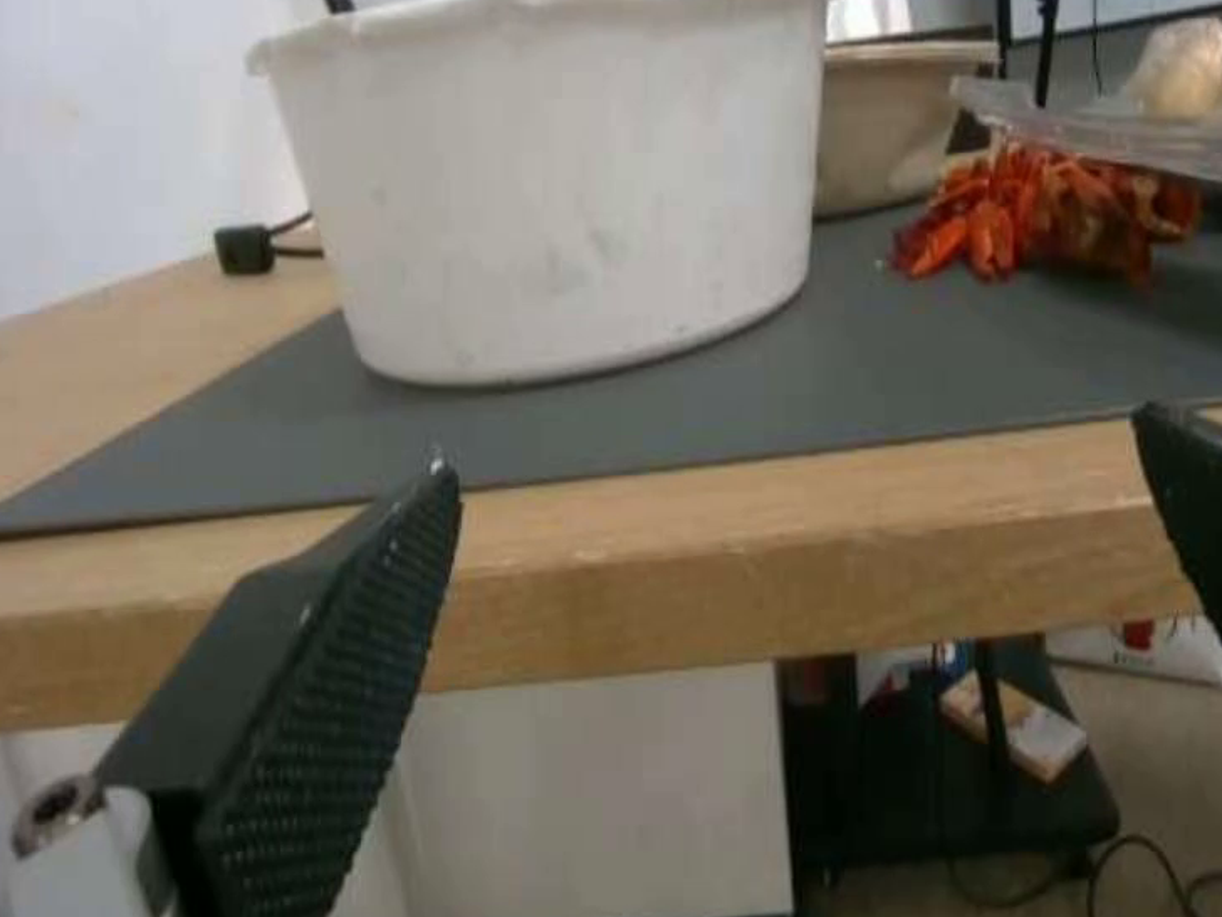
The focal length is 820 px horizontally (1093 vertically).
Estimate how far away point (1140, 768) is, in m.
1.21
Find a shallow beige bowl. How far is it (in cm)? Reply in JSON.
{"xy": [892, 123], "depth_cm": 46.0}
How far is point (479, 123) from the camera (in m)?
0.24
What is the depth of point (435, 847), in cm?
101.4
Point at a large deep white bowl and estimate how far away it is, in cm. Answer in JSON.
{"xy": [554, 182], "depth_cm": 25.0}
